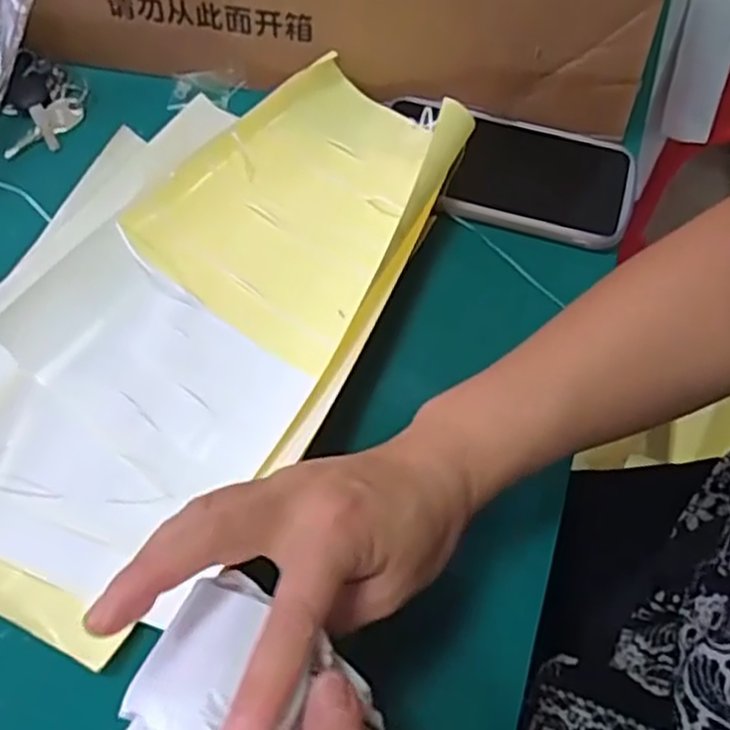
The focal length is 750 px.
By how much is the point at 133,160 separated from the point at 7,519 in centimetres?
23.3

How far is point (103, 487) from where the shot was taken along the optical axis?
39.3 cm

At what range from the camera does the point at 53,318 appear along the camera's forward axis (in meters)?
0.435

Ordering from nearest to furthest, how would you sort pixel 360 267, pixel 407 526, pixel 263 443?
pixel 407 526 < pixel 263 443 < pixel 360 267

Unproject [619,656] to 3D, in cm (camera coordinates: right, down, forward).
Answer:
(14.1, 16.0, 42.9)

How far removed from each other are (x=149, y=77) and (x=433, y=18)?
0.702ft

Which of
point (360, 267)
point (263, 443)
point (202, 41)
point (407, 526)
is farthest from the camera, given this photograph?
point (202, 41)

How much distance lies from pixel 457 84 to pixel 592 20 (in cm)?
9.5

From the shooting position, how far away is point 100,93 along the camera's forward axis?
0.537 metres

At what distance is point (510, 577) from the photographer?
37.9cm

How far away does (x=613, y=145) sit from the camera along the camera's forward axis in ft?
1.611

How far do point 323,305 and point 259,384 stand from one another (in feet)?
0.204

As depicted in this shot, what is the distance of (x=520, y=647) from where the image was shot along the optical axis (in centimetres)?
37.1

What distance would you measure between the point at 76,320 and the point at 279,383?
0.129m

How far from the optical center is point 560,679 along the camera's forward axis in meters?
0.434

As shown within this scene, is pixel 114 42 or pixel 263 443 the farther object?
pixel 114 42

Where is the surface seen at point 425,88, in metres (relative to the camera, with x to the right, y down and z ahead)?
(0.042, -0.193, 0.508)

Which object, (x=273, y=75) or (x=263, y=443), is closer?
(x=263, y=443)

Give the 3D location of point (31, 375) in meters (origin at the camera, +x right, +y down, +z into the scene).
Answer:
(-0.184, 0.005, 0.420)

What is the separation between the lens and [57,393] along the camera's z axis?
41.6cm

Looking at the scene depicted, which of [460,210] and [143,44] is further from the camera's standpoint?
[143,44]

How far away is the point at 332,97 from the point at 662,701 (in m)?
0.402

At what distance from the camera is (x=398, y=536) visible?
0.287m
